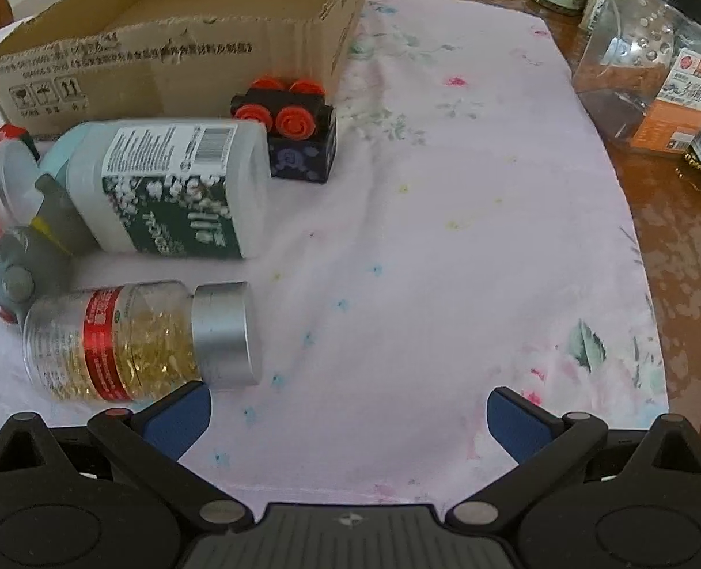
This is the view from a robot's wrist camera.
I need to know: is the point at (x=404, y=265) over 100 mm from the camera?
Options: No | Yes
Yes
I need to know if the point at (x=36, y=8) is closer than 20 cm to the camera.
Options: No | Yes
No
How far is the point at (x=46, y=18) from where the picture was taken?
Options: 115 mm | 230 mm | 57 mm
230 mm
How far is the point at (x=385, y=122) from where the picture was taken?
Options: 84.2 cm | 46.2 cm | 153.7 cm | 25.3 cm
25.3 cm
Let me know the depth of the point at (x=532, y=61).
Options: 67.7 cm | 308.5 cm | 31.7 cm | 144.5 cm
31.7 cm
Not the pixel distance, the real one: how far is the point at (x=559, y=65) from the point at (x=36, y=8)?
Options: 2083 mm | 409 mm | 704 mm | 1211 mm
704 mm
